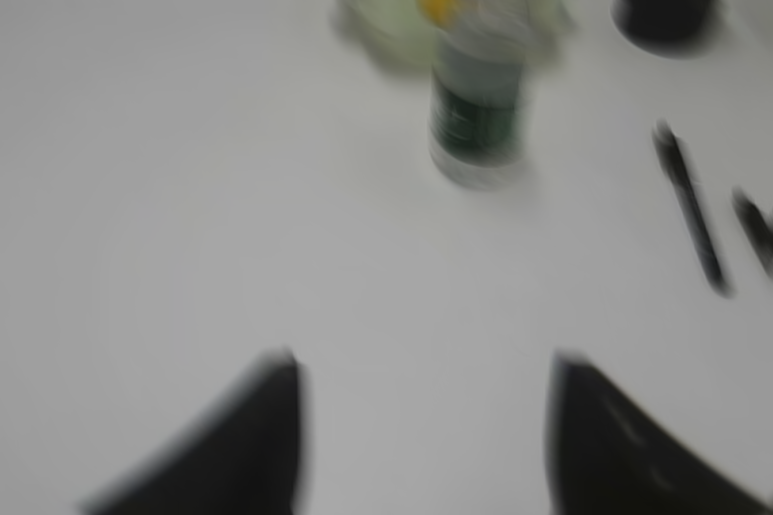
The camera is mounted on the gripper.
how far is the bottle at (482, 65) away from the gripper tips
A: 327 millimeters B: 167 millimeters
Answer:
A
